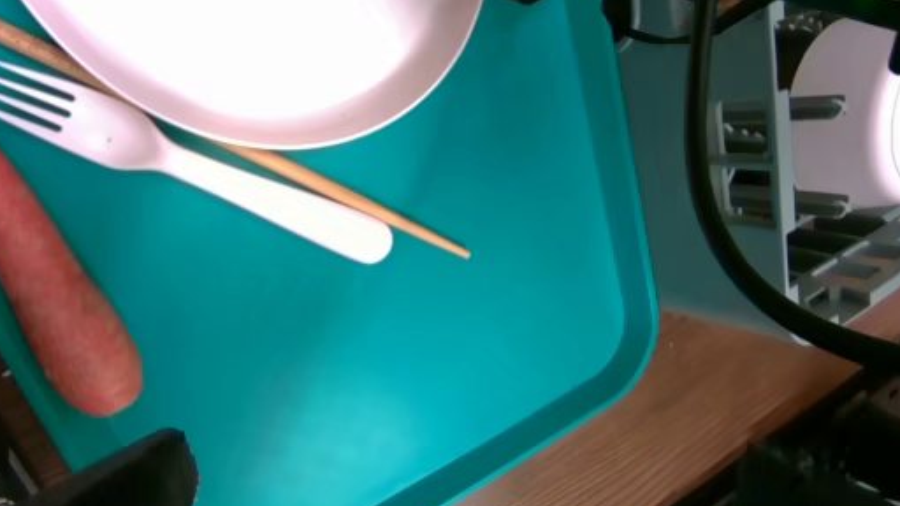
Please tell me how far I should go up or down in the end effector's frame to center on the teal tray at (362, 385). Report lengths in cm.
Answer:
11.2cm down
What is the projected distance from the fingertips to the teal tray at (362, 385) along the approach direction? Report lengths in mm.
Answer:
approximately 159mm
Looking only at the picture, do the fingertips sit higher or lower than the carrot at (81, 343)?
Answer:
lower
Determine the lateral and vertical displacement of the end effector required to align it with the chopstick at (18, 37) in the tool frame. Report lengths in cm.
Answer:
15.6cm to the left, then 5.5cm up
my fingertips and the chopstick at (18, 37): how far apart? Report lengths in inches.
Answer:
approximately 8.5in
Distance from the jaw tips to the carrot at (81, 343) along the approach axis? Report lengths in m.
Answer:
approximately 0.099m
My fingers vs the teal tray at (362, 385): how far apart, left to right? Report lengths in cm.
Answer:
5.2cm to the left
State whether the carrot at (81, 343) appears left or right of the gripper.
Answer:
left
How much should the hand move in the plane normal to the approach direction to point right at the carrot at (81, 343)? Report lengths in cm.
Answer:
13.9cm to the left, then 4.6cm down
